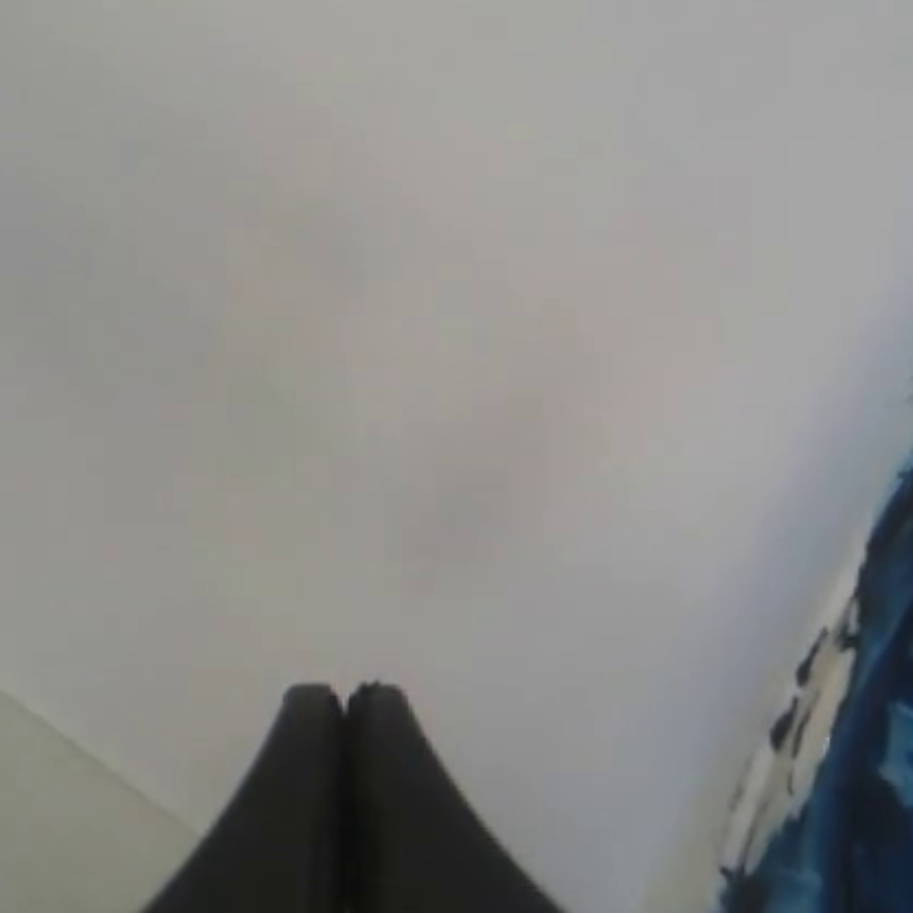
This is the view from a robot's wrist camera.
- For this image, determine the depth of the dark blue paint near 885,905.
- 0.17 metres
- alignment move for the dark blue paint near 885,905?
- Right 0.09 metres; down 0.05 metres
